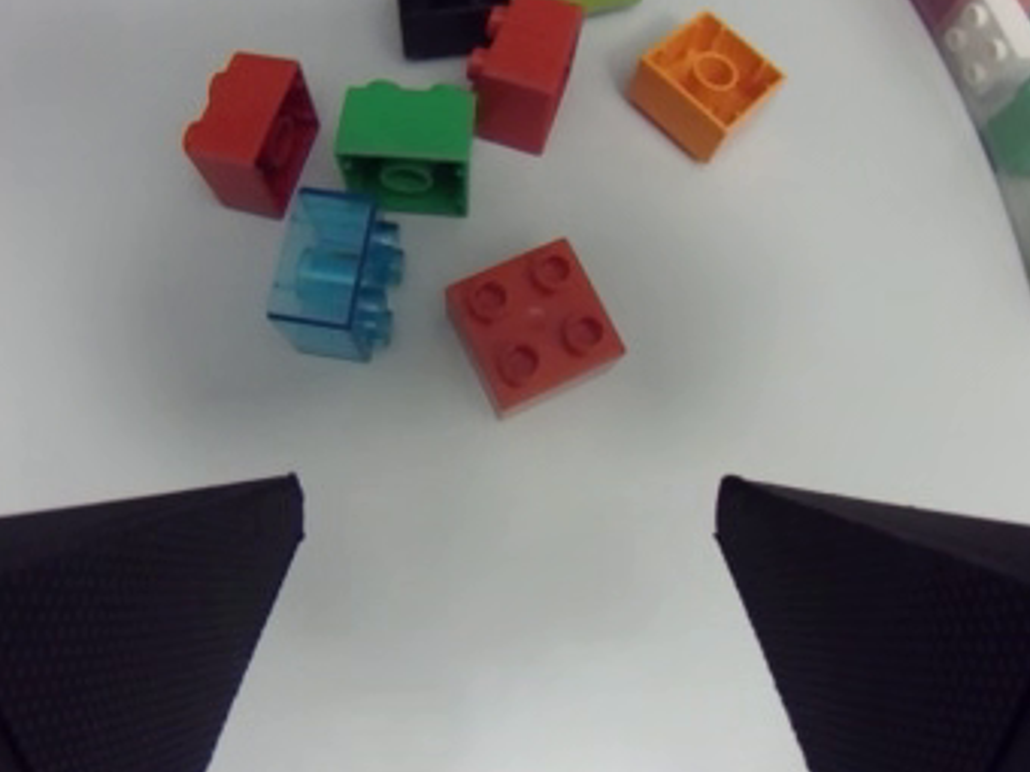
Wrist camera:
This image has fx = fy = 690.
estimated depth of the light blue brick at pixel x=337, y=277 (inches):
5.7
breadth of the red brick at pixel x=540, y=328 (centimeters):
3.2
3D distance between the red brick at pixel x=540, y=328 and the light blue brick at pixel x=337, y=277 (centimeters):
4.7
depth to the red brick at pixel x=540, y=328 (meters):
0.156
